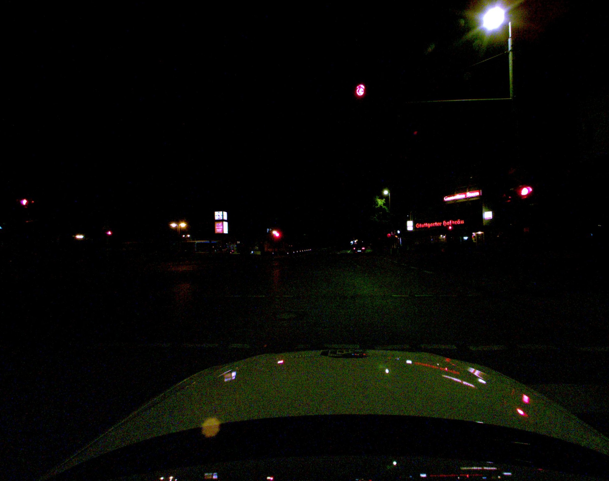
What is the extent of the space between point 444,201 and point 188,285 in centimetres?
3263

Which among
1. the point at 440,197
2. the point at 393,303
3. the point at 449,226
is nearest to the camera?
the point at 393,303

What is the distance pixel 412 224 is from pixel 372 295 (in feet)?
115

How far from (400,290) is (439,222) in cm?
3027

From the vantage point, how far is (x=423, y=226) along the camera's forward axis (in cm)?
3724

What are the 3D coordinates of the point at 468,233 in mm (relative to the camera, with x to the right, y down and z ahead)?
(21022, -889, 34338)

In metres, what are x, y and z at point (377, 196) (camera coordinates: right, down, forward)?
(9.77, -5.75, 37.01)

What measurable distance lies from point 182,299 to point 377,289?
5872 mm

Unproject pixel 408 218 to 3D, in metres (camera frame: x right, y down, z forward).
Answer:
(17.04, -3.52, 45.05)

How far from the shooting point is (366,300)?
731cm

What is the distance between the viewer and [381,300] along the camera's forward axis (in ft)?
24.1

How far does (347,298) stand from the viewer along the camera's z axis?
25.9ft

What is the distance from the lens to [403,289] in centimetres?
910

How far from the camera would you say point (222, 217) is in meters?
31.5

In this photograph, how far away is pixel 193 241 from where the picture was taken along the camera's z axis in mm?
52533

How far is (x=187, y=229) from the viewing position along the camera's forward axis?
3115 centimetres

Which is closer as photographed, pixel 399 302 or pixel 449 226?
pixel 399 302

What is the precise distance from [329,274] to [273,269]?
18.7 ft

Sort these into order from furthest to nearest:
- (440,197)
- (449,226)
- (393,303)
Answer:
(440,197), (449,226), (393,303)

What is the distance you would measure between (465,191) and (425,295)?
99.3 ft

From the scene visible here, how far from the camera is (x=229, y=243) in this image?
181 ft

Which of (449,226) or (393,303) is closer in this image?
(393,303)
